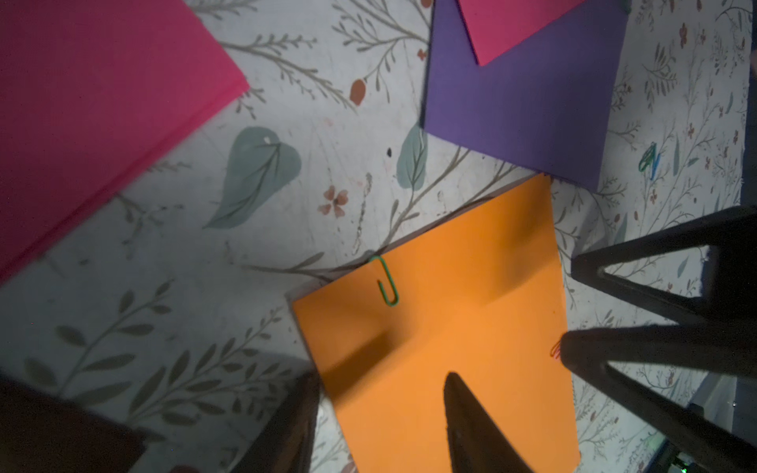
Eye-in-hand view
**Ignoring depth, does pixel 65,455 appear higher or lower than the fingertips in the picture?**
Lower

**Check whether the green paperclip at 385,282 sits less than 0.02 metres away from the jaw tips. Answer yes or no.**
No

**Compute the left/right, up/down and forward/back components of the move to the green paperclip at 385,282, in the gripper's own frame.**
0.003 metres right / 0.023 metres up / 0.026 metres forward

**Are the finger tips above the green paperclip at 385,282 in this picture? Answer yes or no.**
No

